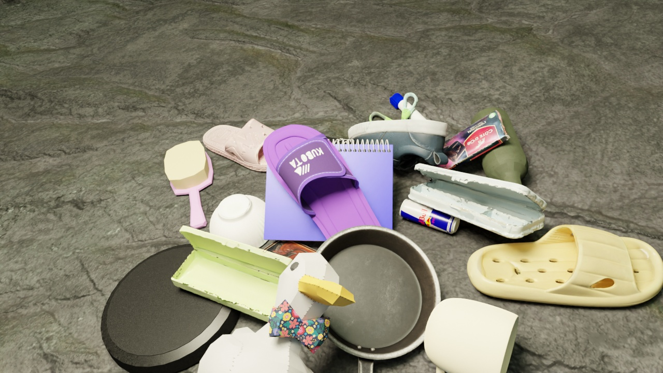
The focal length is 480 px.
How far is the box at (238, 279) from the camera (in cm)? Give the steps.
Opposite edges: (179, 230), (283, 270)
Real size ≈ 16.3 cm
Size in pixels = √((283 − 179)² + (270 − 230)²) = 111 px
Distance from the camera = focal length × real size / size in pixels = 480 × 16.3 / 111 = 70.5 cm
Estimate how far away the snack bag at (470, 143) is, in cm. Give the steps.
Opposite edges: (439, 166), (504, 127)
Real size ≈ 13.4 cm
Size in pixels = √((504 − 439)² + (166 − 127)²) = 76 px
Distance from the camera = focal length × real size / size in pixels = 480 × 13.4 / 76 = 84.6 cm
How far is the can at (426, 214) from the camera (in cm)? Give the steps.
Opposite edges: (400, 206), (457, 229)
Real size ≈ 10.2 cm
Size in pixels = √((457 − 400)² + (229 − 206)²) = 61 px
Distance from the camera = focal length × real size / size in pixels = 480 × 10.2 / 61 = 80.3 cm
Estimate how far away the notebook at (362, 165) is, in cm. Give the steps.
Opposite edges: (265, 189), (393, 189)
Real size ≈ 21.3 cm
Size in pixels = 393 − 265 = 128 px
Distance from the camera = focal length × real size / size in pixels = 480 × 21.3 / 128 = 79.9 cm
